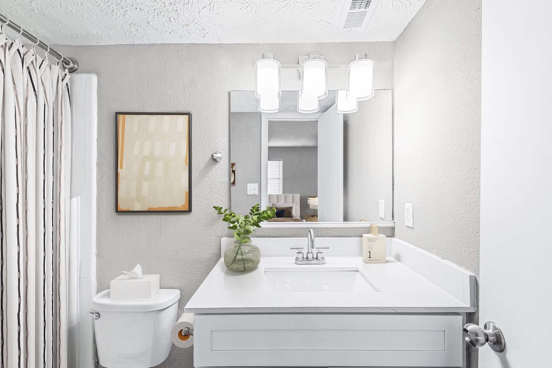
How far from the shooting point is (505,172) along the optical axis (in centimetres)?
62

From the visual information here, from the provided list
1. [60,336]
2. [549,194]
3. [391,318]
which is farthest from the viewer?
[60,336]

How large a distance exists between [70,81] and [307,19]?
127 centimetres

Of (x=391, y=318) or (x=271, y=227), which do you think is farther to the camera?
(x=271, y=227)

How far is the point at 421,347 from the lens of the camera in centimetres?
100

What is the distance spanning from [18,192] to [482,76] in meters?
1.58

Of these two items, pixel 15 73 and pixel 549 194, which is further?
pixel 15 73

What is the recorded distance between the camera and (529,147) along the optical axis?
551mm

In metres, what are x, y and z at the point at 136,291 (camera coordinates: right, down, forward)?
(-0.66, 0.51, 1.52)

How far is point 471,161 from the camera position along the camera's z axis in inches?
39.4

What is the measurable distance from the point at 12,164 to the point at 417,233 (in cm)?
167

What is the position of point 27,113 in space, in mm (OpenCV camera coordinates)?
(-1014, -288, 1298)

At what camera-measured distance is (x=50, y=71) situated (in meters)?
1.47

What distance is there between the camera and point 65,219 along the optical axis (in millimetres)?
1537

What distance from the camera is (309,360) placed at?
1.02 meters

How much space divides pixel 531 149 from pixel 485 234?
227mm

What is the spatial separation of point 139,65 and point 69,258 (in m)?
1.06

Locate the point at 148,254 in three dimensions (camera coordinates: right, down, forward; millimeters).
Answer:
(-687, 377, 1710)

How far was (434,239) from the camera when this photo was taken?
125 cm

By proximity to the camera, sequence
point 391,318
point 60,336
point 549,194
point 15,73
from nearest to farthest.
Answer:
1. point 549,194
2. point 391,318
3. point 15,73
4. point 60,336

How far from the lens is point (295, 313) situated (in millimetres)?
1035

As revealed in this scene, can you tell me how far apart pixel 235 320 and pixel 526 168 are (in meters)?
0.89
